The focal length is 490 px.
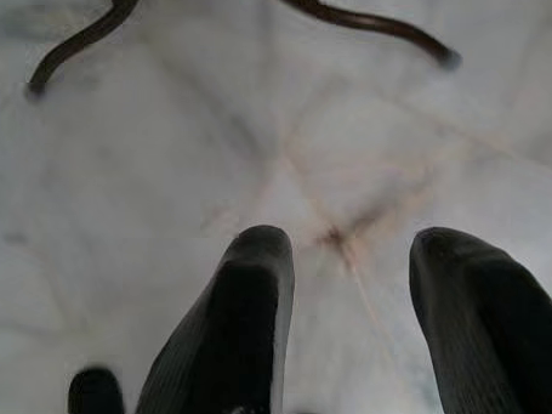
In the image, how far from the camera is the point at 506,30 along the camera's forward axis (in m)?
0.799

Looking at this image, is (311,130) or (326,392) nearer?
(326,392)

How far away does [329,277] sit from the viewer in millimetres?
663

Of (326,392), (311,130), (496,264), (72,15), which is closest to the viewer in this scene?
(496,264)

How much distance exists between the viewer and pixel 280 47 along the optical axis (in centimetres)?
78.2

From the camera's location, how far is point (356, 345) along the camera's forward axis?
2.088 ft

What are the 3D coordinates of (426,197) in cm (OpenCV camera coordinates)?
(20.8, -1.4, 67.9)

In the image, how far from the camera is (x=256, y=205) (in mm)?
700

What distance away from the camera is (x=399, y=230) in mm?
671

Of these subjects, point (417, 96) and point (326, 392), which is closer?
point (326, 392)

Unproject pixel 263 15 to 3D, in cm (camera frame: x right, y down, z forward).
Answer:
(-2.0, -31.7, 81.1)

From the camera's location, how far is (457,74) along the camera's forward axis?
75.1cm

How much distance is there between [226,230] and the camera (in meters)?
0.696

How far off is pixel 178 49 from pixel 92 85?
0.157 m

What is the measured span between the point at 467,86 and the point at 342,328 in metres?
0.409

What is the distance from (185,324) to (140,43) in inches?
33.51

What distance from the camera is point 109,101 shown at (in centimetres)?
81.0

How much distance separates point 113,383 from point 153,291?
5.09 inches

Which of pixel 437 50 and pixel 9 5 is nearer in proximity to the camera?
pixel 437 50

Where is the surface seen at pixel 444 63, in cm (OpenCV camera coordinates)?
(26.1, -22.2, 75.9)

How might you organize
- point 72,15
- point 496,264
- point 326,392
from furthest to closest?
point 72,15 > point 326,392 > point 496,264

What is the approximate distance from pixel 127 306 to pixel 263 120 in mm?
333

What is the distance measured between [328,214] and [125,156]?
1.089 ft
